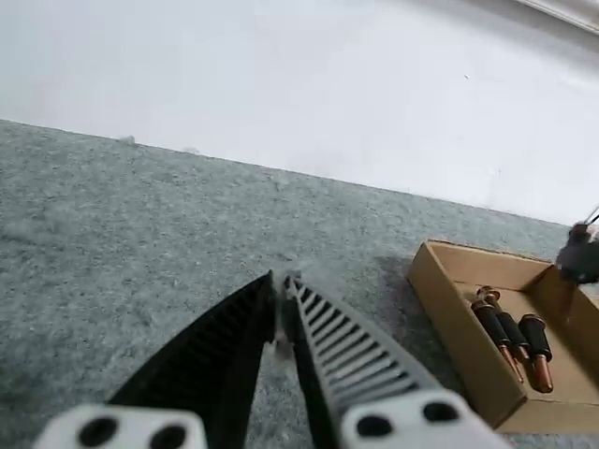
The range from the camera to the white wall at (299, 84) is 0.430 m.
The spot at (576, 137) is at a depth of 0.520 m.
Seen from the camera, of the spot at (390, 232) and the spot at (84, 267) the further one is the spot at (390, 232).
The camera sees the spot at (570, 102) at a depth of 0.491 m.
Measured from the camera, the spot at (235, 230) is 0.329 m away.
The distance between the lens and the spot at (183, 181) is 0.362 m.
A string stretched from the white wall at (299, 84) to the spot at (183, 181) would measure 0.160 m.
